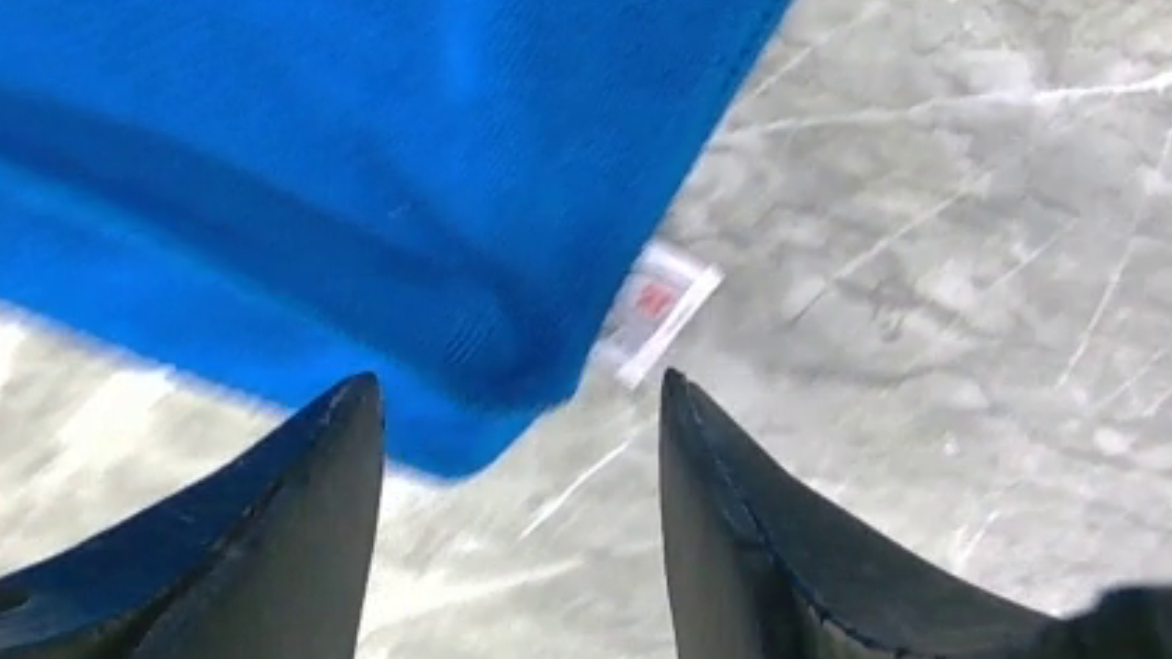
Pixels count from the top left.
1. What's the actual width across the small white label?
1.5 cm
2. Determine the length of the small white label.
2.8 cm
